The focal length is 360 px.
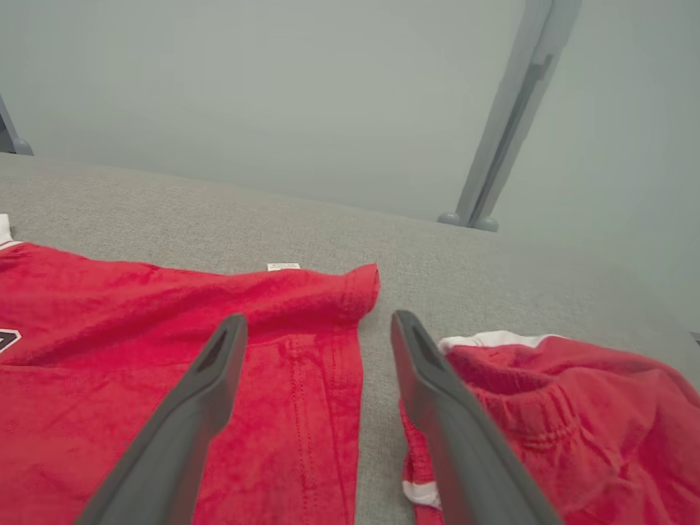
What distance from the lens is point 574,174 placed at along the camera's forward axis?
652 mm

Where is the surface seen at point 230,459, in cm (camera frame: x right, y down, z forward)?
(-5.6, 9.2, 15.6)

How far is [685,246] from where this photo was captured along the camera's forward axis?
2.287 feet

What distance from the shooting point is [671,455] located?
0.563 ft

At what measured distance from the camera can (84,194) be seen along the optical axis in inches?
13.52

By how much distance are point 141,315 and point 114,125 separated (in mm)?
689

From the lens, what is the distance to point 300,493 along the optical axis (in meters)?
0.151

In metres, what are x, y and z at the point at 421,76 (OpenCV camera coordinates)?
(0.108, -0.289, 0.596)

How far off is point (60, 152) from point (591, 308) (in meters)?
0.999

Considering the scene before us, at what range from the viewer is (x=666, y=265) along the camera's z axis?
0.724 metres

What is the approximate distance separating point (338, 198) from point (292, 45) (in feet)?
0.876

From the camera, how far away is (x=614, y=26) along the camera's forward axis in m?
0.534

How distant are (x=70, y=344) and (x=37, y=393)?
32mm

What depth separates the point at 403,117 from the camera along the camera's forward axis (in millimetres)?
631

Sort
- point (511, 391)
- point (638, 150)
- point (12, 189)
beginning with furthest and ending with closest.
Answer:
point (638, 150) > point (12, 189) > point (511, 391)

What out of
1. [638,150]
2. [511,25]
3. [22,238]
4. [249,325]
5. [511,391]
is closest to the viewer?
[511,391]

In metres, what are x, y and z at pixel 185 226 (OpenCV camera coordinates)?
(-0.152, -0.033, 0.319)

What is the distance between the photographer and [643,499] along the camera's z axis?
0.154 metres

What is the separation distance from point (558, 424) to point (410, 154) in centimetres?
59.7

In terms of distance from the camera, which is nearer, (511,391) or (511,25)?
(511,391)

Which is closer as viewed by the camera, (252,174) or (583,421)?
(583,421)

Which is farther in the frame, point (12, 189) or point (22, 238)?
point (12, 189)

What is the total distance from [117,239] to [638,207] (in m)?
0.795
